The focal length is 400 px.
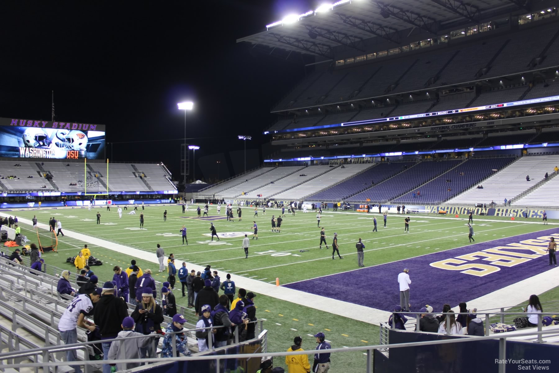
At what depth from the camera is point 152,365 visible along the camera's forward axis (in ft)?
16.9

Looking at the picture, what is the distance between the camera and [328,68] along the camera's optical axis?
258ft

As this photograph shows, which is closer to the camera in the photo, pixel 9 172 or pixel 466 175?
pixel 466 175

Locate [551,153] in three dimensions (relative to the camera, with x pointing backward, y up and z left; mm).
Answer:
(-47469, 3919, -32251)

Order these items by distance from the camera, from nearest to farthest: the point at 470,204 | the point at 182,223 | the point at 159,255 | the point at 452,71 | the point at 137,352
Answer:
1. the point at 137,352
2. the point at 159,255
3. the point at 182,223
4. the point at 470,204
5. the point at 452,71

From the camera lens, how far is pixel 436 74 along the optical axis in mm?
59812

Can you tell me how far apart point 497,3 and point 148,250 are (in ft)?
180

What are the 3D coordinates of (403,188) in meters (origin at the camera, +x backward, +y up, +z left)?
(-51.03, -0.22, -15.76)

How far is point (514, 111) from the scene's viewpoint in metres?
51.8

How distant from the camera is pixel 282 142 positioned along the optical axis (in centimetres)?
7838

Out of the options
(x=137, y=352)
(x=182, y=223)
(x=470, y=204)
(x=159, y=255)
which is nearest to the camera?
(x=137, y=352)

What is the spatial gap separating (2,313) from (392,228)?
2670cm

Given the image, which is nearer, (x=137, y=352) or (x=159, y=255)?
(x=137, y=352)

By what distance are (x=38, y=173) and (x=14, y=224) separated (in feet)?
136

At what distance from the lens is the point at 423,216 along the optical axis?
133 ft

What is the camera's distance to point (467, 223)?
1323 inches

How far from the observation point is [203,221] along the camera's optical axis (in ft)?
122

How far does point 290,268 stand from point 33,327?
10916 millimetres

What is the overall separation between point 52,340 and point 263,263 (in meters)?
11.7

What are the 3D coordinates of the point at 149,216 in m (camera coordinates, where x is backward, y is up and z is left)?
(-41.88, -3.13, 13.62)

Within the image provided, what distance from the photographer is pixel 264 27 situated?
57344 mm

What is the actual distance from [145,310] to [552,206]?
4023 cm

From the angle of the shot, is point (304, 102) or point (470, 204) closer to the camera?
point (470, 204)
